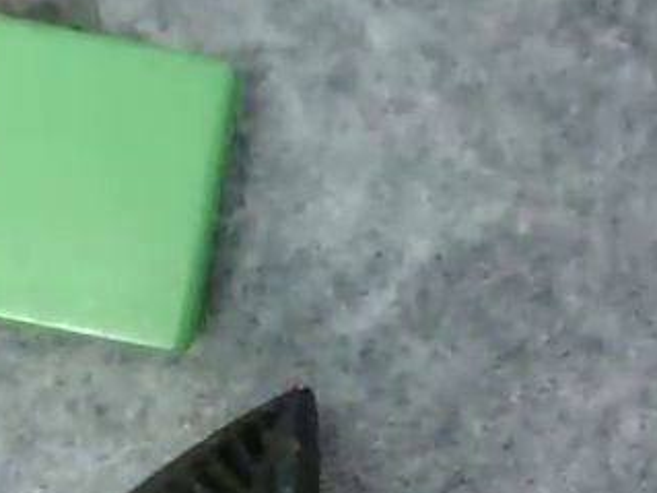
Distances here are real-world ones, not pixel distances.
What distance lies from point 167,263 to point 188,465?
2.4cm

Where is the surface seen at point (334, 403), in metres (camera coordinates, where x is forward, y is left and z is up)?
(0.125, -0.001, -0.021)

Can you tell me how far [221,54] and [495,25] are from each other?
0.036 meters

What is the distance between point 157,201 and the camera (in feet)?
0.367

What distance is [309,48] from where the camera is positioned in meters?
0.120

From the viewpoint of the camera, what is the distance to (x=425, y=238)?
0.406 feet

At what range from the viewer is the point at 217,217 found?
4.79 inches

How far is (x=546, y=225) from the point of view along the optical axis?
12.5 cm

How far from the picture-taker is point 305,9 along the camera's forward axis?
0.120 meters

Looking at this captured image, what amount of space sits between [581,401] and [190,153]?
0.063 meters

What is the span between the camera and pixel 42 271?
113 millimetres

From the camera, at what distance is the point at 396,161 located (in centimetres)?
12.3

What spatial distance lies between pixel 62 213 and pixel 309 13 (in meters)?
0.039

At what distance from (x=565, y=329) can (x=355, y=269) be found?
0.031 metres

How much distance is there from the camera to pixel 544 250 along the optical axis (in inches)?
4.93

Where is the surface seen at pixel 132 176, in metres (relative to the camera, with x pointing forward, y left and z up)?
(0.111, 0.023, 0.008)

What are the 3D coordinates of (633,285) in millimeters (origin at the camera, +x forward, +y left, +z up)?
(127, -42, -5)

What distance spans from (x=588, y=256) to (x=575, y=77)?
0.024 meters
